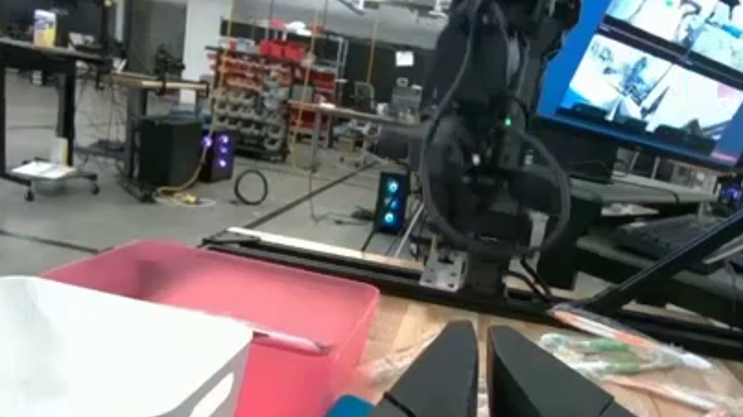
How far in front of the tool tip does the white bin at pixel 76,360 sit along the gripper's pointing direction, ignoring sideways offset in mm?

234

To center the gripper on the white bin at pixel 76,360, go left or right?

left

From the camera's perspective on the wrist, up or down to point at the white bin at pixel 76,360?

down

